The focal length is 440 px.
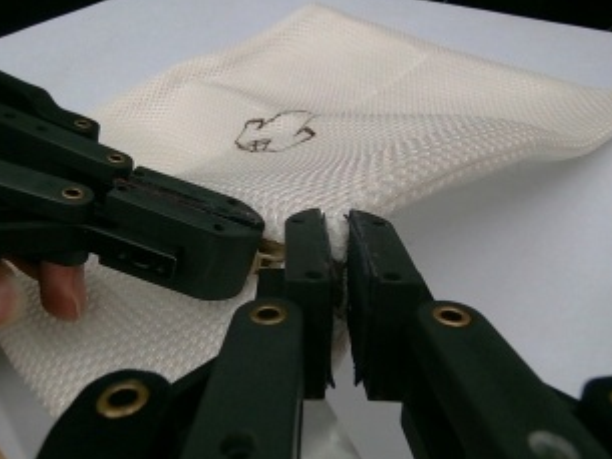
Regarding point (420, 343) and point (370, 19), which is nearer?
point (420, 343)

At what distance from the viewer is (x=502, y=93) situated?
0.309 metres

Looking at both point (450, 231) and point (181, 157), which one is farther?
point (181, 157)

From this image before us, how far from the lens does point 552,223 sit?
0.228 m

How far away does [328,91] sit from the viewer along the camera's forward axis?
0.335 meters

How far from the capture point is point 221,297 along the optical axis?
109 mm

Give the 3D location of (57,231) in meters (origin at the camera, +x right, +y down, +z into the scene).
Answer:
(-0.060, 0.000, 0.103)

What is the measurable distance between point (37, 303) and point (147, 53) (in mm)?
330

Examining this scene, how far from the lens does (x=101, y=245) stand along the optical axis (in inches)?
4.44

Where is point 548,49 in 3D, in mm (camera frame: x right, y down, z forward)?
(199, -148, 360)

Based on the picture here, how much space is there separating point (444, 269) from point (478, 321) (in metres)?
0.150

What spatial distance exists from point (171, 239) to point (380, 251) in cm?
4.7

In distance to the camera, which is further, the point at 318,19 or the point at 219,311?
the point at 318,19

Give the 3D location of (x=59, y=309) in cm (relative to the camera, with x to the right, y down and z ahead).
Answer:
(-7.8, 2.5, 13.5)

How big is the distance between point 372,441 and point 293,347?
4.67 inches

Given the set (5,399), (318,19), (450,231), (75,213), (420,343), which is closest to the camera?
(420,343)

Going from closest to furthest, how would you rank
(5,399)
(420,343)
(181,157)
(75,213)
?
(420,343) < (75,213) < (5,399) < (181,157)

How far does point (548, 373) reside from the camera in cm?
17.5

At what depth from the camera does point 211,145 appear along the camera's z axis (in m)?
0.294

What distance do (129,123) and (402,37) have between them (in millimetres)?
237

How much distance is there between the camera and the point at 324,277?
79 mm

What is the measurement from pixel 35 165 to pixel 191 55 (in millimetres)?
314

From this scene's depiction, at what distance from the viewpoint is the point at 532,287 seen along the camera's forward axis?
0.666 feet
